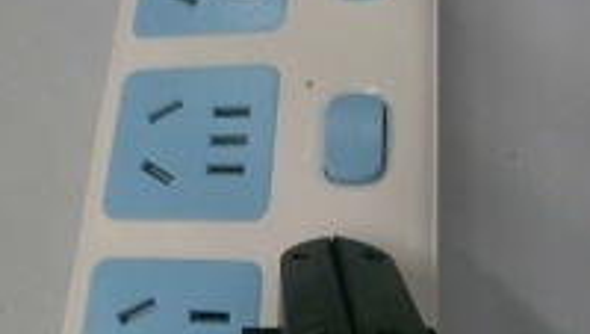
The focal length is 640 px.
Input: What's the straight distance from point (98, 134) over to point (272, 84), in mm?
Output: That's roughly 38 mm.
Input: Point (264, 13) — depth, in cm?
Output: 14.0 cm from the camera.
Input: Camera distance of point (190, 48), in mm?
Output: 139 mm.
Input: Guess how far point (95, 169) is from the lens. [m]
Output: I'd estimate 0.132 m.
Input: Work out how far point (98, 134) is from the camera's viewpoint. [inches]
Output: 5.3 in from the camera.
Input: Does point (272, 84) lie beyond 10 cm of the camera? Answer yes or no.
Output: Yes
